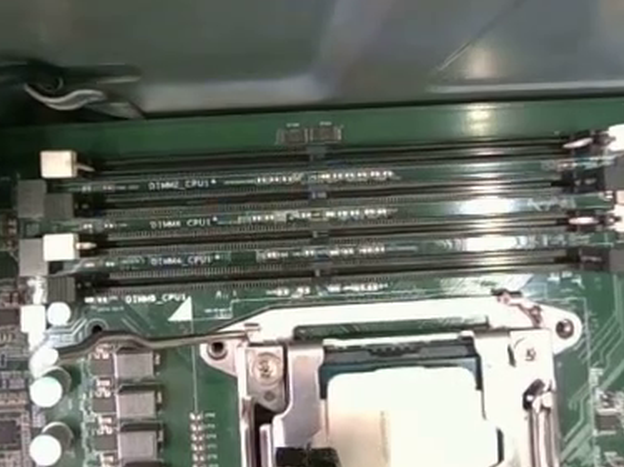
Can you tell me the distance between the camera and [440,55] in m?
0.14

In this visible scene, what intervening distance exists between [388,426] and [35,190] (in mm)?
110

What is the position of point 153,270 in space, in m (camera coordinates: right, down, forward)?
(-0.042, 0.010, 0.174)

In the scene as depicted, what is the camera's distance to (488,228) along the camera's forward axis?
18.1 cm

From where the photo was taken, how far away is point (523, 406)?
17.9cm

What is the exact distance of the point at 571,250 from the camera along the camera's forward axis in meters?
0.18

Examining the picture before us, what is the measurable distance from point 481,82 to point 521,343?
0.07 m

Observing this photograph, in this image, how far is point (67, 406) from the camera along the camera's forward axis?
0.17 meters

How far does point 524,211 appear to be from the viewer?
18.2 centimetres

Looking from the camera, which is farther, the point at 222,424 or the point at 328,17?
the point at 222,424

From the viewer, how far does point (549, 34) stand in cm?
13.0

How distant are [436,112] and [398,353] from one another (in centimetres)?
6.5

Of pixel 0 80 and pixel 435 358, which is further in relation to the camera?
pixel 435 358

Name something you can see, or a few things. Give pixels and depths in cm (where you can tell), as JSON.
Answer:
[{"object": "silver cpu cover", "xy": [290, 403], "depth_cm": 17.1}, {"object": "thin wire locking lever", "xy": [162, 343]}]

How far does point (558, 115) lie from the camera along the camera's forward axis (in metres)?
0.18

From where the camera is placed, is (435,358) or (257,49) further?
(435,358)

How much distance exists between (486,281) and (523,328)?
1.5cm

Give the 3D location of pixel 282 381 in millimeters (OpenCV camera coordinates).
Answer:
(-8, 39, 174)
